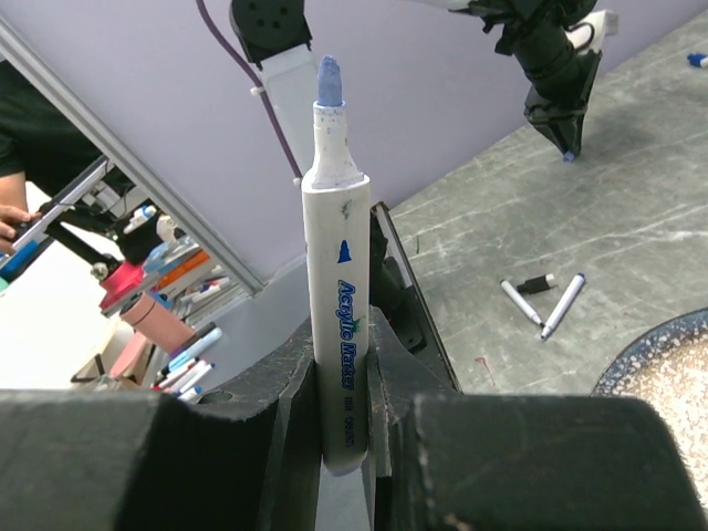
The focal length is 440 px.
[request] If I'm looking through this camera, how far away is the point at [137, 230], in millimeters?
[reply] 1315 millimeters
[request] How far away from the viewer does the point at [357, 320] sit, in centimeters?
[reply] 9.6 centimeters
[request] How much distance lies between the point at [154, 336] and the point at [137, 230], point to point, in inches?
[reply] 23.9 inches
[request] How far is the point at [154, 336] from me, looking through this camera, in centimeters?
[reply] 83.3 centimeters
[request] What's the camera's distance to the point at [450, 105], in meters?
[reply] 0.755 meters
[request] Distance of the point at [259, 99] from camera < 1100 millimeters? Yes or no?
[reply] yes
